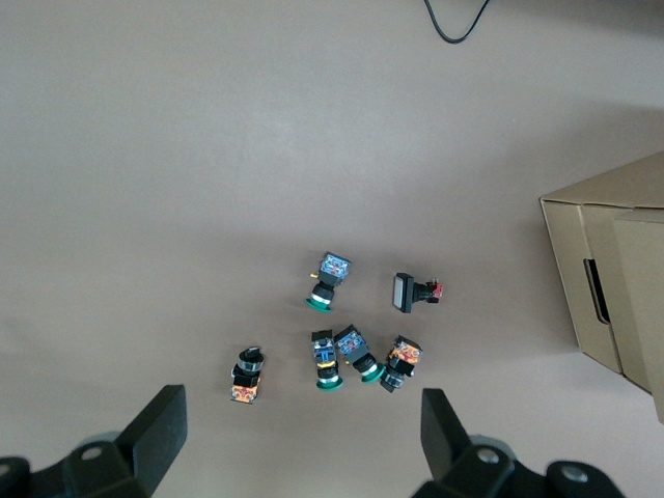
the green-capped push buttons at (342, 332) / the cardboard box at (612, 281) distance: 0.337 m
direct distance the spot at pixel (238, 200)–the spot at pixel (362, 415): 0.364 m
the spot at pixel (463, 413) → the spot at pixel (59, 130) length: 0.693 m
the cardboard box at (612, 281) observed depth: 0.457 m
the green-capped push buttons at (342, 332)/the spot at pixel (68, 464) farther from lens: The green-capped push buttons at (342, 332)
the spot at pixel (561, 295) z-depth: 0.584 m
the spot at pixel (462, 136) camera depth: 0.543 m
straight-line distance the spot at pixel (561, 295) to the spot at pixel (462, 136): 0.275 m
